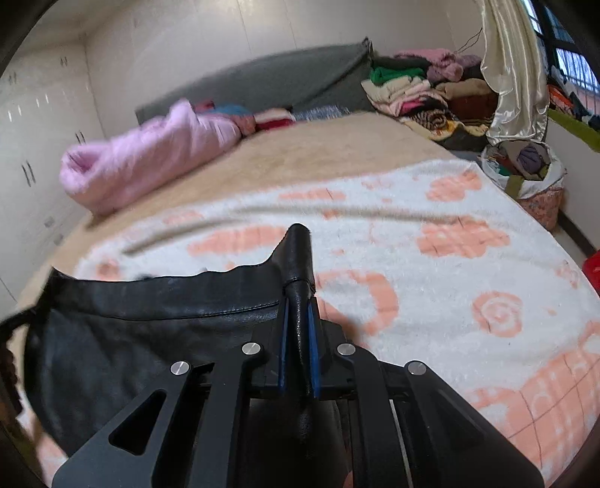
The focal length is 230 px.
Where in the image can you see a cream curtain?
(514, 68)

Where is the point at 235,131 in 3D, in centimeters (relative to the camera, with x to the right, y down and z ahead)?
(-34.6, -63.2, 113.1)

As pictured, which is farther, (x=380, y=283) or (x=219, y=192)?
(x=219, y=192)

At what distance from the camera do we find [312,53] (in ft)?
4.374

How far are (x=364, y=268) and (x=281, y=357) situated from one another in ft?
0.661

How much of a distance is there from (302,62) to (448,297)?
187.6cm

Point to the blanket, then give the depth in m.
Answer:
[450, 282], 0.209 m

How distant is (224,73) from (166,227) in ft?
5.753

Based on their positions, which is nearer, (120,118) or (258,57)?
(258,57)

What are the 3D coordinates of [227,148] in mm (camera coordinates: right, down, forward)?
(-355, -489, 1044)

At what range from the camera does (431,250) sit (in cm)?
25.3

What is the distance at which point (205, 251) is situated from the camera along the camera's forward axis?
0.356 m

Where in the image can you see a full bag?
(529, 169)

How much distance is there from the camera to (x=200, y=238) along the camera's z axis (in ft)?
1.285

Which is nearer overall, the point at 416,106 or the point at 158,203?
the point at 158,203

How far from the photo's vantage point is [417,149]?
1.928 feet

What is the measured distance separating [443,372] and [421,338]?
0.040 m

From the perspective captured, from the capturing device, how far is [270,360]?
7.2 centimetres

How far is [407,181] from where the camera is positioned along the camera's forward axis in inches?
16.49

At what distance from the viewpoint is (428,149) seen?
57.8 cm
